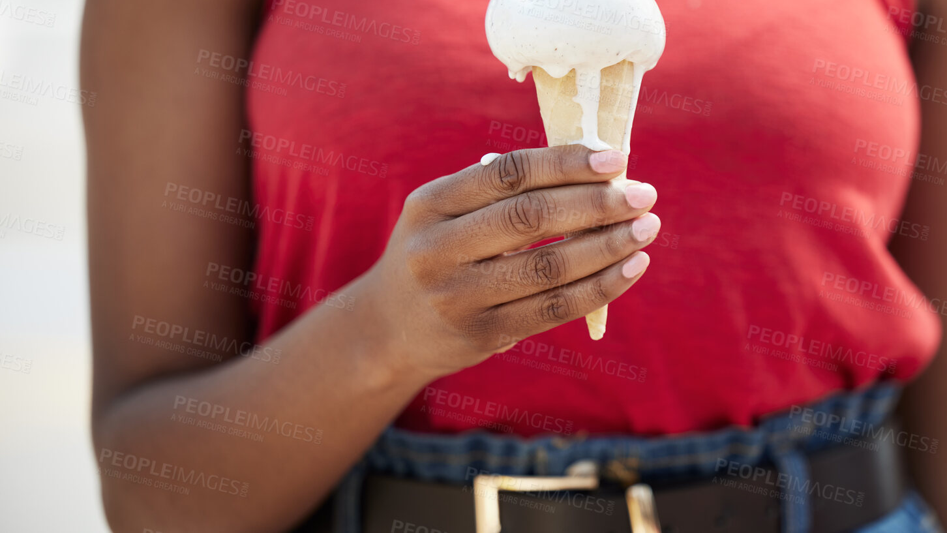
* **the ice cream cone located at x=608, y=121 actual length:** 4.4 inches
